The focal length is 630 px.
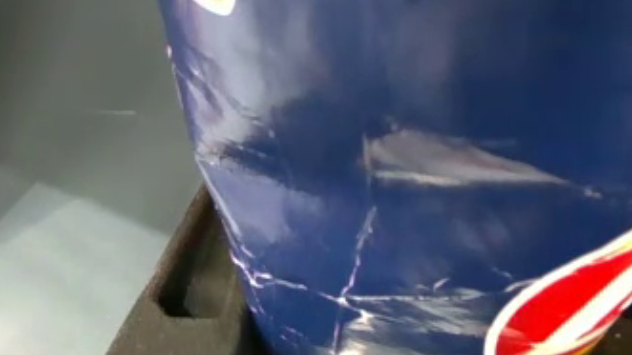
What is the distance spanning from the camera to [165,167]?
13.97 inches

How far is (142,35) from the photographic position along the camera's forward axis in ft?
1.34

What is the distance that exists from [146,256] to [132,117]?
92 millimetres

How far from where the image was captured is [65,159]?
14.06 inches

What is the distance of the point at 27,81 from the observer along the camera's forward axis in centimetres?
38.7

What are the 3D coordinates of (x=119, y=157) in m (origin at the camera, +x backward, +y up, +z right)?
(-0.359, 0.012, -0.109)

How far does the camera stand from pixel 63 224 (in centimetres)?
33.4

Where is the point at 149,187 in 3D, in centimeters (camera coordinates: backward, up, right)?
(-34.8, -0.5, -8.9)

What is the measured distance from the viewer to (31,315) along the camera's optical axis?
12.10 inches

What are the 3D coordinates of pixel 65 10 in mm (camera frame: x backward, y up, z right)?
(-421, 111, -165)

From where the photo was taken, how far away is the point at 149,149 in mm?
361

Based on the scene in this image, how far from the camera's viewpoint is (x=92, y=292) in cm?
31.4

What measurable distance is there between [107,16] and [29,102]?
8.0 centimetres

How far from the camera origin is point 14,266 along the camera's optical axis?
0.32 m
